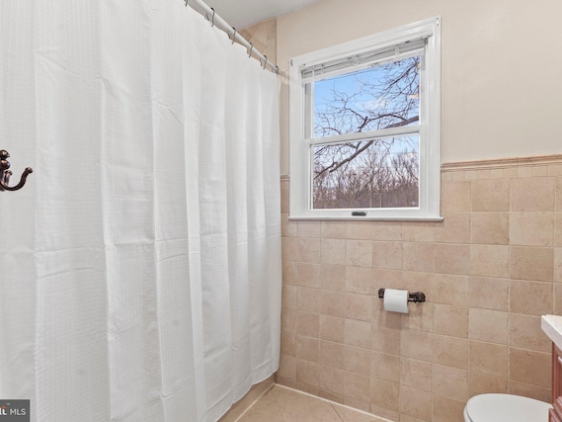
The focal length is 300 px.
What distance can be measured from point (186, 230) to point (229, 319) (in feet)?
1.85

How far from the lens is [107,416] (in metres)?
0.96

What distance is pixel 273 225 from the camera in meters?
1.94

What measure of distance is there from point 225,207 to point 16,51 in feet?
3.00

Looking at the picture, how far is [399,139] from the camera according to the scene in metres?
1.78

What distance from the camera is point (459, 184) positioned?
154 cm

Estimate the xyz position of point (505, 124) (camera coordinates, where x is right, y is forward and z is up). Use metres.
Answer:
(1.07, 1.46, 0.41)

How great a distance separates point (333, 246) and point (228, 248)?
2.20 feet

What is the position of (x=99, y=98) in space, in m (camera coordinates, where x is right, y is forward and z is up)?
(-0.57, 0.95, 0.36)

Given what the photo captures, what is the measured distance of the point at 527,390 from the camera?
4.60 feet

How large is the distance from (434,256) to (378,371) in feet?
2.40

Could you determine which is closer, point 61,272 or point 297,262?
point 61,272

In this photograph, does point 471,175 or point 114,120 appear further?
point 471,175

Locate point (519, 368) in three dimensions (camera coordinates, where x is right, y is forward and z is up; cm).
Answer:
(111, 142, -73)

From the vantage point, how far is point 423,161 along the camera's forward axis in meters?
1.67

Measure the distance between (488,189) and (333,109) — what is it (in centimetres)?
100

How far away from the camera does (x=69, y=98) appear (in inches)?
35.2

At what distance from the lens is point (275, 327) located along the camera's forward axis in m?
1.94

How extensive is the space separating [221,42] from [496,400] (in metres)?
2.03

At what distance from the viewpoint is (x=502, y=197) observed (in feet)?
4.77

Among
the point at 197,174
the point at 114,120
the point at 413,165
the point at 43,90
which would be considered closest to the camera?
the point at 43,90

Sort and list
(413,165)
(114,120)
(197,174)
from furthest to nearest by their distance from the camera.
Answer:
(413,165)
(197,174)
(114,120)

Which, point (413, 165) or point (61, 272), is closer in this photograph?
point (61, 272)
